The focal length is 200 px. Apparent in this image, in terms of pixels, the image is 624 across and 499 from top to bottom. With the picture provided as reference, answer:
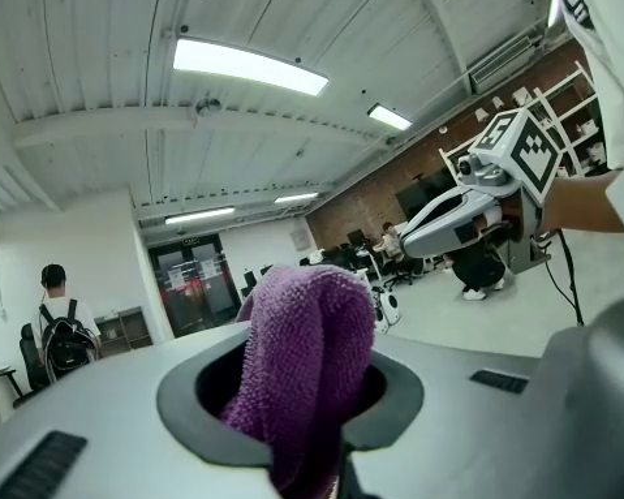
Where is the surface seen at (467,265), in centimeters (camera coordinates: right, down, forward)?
(164.1, 20.5, 183.3)

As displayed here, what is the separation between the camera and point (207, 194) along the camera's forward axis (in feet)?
9.799

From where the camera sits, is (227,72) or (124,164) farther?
(124,164)

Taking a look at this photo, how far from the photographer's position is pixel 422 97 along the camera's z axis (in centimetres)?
243.1

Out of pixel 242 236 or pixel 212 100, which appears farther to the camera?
pixel 242 236

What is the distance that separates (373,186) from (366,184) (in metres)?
0.187

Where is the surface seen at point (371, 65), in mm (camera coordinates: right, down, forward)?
(726, -1969, 1563)

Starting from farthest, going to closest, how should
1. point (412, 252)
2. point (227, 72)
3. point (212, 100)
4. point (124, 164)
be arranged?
point (124, 164)
point (212, 100)
point (227, 72)
point (412, 252)

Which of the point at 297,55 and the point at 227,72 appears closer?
the point at 227,72

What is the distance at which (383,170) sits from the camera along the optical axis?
4.111m

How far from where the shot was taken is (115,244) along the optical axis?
1.563m

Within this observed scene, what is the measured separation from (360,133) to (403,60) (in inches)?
58.21

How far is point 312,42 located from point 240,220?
3.694 meters

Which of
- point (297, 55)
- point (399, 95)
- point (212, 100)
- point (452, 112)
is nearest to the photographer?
point (212, 100)

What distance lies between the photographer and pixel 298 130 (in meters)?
2.044

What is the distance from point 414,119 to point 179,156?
396.7 cm

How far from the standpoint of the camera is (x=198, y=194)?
2.847 meters

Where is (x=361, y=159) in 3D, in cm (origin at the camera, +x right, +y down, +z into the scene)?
(114.5, -198.1, 404.2)

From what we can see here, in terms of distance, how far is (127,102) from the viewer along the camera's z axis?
84.9 cm

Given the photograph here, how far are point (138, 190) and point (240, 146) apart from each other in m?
1.543

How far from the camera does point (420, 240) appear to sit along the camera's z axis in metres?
0.184

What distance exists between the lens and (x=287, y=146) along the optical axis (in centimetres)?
261.4

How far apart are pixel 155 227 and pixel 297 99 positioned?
3251 millimetres
